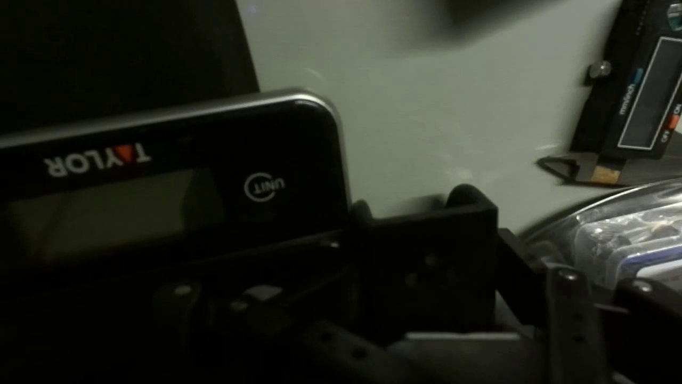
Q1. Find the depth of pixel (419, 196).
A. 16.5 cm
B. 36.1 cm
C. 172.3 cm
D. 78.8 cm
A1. A. 16.5 cm

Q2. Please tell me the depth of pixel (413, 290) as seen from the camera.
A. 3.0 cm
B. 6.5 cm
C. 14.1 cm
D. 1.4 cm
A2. C. 14.1 cm

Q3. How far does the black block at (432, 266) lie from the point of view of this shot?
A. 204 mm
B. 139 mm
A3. B. 139 mm

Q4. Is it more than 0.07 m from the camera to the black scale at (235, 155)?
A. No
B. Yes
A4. B. Yes

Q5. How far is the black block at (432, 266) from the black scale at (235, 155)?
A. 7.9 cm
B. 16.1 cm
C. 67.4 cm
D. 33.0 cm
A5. A. 7.9 cm

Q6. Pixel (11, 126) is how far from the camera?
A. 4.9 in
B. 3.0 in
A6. A. 4.9 in

